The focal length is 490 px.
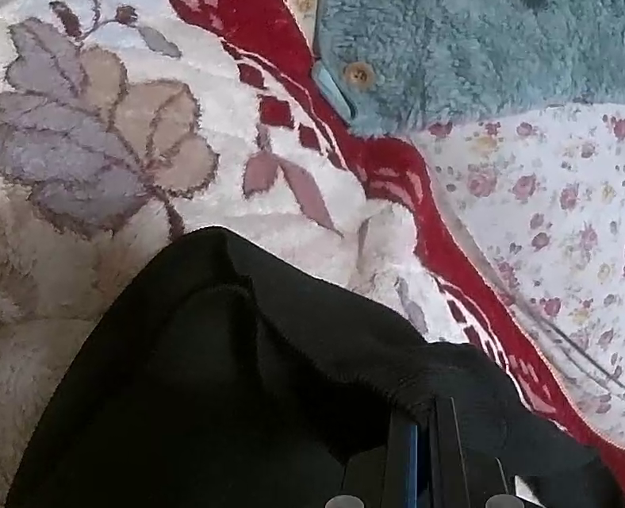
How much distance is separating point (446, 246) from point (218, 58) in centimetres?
28.2

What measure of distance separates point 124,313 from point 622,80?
1.674 feet

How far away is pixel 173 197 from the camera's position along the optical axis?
0.690ft

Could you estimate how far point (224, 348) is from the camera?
0.17 m

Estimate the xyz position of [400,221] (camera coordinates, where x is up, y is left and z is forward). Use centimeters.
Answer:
(2.2, -5.8, 32.0)

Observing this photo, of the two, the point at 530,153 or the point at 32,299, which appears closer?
the point at 32,299

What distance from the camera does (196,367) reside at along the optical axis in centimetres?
15.9

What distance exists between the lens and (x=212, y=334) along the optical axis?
16.6cm

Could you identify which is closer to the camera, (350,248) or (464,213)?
(350,248)

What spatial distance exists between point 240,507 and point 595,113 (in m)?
0.51

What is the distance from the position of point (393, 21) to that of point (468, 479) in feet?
1.29

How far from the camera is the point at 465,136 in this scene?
0.45 meters

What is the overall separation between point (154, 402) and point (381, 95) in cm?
34.5

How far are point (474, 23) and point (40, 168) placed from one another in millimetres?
369

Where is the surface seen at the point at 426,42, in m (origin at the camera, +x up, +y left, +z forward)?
(0.186, -0.091, 0.390)

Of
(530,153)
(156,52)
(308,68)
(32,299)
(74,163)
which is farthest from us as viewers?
(530,153)

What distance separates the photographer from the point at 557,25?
1.294ft

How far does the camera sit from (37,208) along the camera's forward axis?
159 millimetres

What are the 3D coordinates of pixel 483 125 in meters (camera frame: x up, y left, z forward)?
(0.128, -0.160, 0.441)

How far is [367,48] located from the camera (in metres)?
0.40

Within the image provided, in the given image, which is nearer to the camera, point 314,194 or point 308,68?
point 314,194

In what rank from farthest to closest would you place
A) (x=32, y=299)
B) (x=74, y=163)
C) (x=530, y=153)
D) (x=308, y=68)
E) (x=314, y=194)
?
(x=530, y=153) > (x=308, y=68) > (x=314, y=194) > (x=74, y=163) > (x=32, y=299)

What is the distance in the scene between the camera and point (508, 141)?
1.469ft
